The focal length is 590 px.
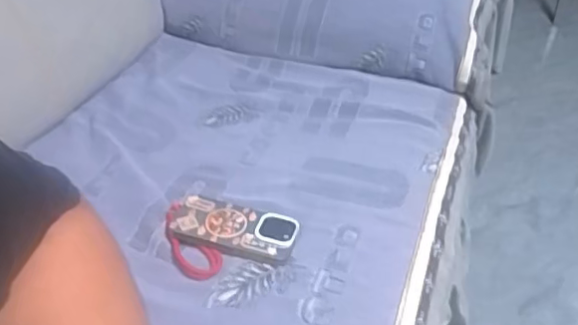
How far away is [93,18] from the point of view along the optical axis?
2.958ft

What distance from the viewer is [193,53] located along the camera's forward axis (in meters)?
1.082

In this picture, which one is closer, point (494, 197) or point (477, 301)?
point (477, 301)

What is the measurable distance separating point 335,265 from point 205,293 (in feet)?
0.488

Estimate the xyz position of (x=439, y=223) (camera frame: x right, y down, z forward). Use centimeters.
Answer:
(19.1, 7.8, 74.2)

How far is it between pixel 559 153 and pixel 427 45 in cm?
77.8

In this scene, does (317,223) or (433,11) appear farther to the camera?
(433,11)

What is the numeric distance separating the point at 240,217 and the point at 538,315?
74.3 cm

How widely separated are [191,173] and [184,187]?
0.097 feet

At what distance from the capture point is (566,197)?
1411 mm

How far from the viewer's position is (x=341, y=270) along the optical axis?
66.1 centimetres

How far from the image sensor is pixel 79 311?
272mm

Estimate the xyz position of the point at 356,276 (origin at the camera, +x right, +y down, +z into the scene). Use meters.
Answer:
(0.075, 0.128, 0.656)

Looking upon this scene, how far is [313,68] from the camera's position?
1.024 meters

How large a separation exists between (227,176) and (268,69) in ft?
0.973

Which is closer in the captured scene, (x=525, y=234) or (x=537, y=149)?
(x=525, y=234)

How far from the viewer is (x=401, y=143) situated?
0.855 m

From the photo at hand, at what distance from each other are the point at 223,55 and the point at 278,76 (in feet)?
0.422

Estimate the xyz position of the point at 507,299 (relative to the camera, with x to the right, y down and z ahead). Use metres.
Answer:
(0.441, 0.276, 1.180)

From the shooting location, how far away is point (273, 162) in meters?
0.816

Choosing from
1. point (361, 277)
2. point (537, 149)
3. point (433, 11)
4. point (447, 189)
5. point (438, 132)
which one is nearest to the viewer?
point (361, 277)

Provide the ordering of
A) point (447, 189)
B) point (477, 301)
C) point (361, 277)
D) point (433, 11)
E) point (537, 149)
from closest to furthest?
1. point (361, 277)
2. point (447, 189)
3. point (433, 11)
4. point (477, 301)
5. point (537, 149)

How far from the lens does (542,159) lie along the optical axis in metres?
1.521
